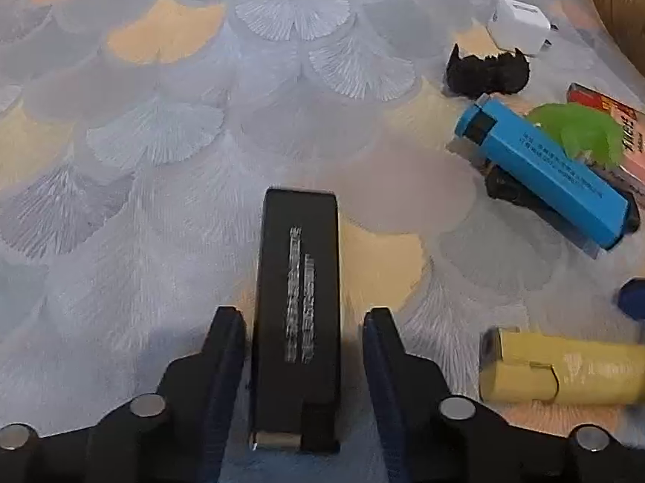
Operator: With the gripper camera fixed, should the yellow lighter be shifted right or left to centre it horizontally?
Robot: left
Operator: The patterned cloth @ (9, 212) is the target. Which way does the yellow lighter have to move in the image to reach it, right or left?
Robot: left
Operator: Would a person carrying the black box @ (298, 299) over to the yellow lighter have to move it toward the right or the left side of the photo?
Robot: right
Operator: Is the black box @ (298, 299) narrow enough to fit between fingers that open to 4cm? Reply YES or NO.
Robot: YES
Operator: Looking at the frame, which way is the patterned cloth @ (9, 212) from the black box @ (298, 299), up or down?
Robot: up
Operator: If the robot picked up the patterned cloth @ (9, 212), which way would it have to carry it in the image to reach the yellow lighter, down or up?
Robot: down
